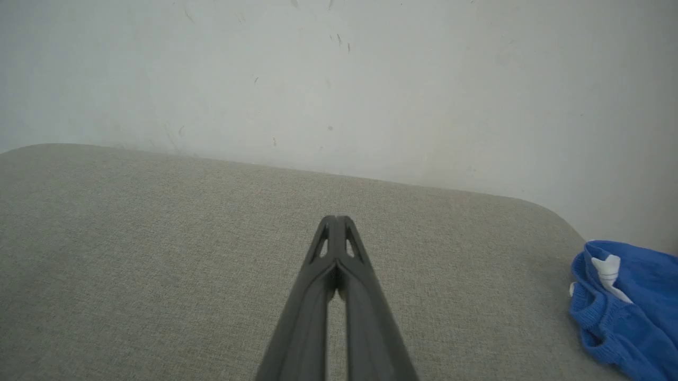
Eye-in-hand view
Question: How far from the camera would you say the surface at [87, 138] is?
[A] 10.4 inches
[B] 26.4 inches
[C] 6.5 inches
[D] 16.6 inches
Answer: [B]

Question: Please tell me the depth of the surface at [87, 365] as seen from the camera.
[A] 4.3 inches
[B] 7.6 inches
Answer: [B]

Question: What depth would a depth sensor at the camera report for the surface at [584, 52]?
[A] 27.5 inches
[B] 16.0 inches
Answer: [B]

Question: Depth reading at the surface at [91, 134]?
[A] 14.5 inches
[B] 26.1 inches
Answer: [B]

Question: Report the depth value at the surface at [68, 147].
[A] 19.7 inches
[B] 13.8 inches
[C] 28.1 inches
[D] 40.1 inches
Answer: [A]

Question: From the camera, how far is the surface at [571, 309]?
[A] 33.0 inches
[B] 59.9 inches
[C] 10.0 inches
[D] 18.2 inches
Answer: [C]

Question: How far into the scene is the surface at [270, 239], counting from the camera?
[A] 5.8 inches
[B] 12.2 inches
Answer: [B]

